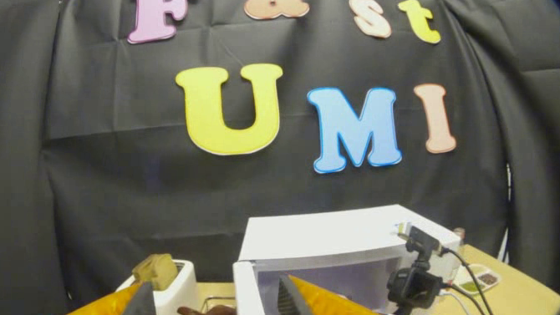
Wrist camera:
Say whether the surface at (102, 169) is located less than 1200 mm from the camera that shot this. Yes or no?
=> Yes
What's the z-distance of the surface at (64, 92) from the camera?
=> 671 mm
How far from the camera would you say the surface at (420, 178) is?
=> 927 mm
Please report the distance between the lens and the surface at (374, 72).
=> 935 mm
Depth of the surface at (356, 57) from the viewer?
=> 928 mm
